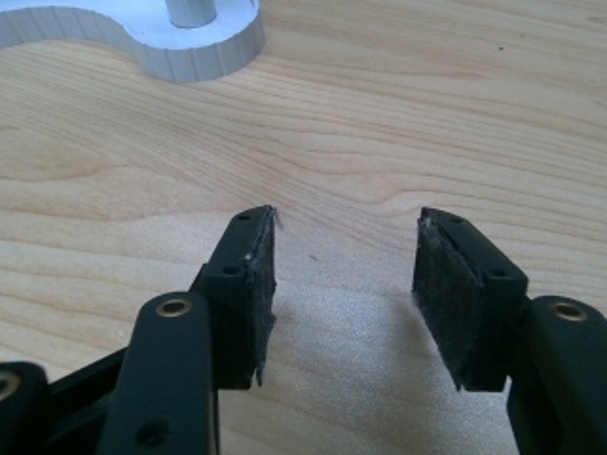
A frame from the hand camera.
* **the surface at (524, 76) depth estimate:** 16.7 cm.
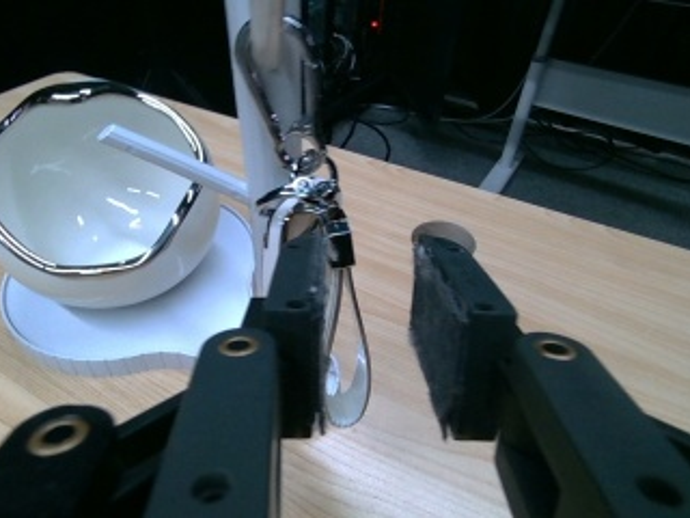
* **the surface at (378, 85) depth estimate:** 186.2 cm.
